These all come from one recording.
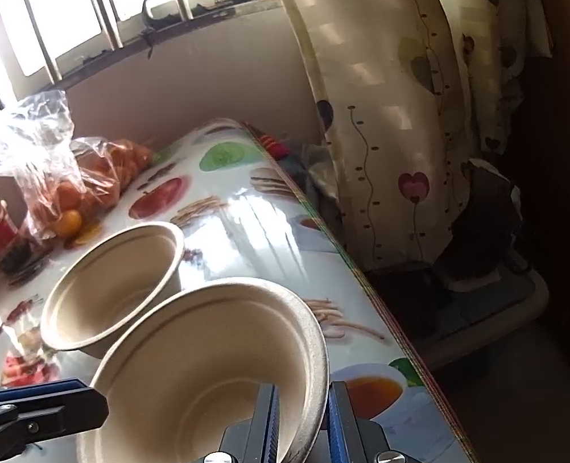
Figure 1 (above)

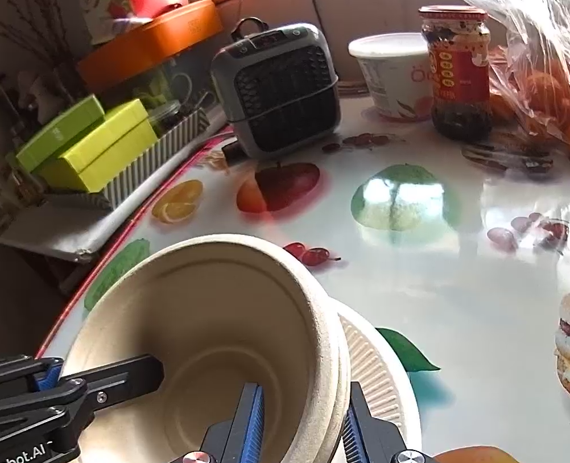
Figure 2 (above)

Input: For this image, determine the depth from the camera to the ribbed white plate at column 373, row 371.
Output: Approx. 14.4 cm.
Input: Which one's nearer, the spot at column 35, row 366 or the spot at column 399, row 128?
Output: The spot at column 35, row 366.
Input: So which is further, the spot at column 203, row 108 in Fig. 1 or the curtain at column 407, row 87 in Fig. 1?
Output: The spot at column 203, row 108 in Fig. 1.
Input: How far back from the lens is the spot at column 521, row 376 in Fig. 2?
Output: Approx. 13.7 cm.
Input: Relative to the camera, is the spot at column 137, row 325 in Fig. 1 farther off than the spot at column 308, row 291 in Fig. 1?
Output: No.
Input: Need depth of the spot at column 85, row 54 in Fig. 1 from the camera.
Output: Approx. 57.6 cm.
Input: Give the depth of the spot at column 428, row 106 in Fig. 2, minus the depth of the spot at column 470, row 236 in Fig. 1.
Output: -16.9 cm.
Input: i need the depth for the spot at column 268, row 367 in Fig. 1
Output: Approx. 16.3 cm.
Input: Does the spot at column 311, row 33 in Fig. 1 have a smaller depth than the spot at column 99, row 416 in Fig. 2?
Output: No.
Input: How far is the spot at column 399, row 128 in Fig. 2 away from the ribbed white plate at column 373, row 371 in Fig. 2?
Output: Approx. 29.6 cm.
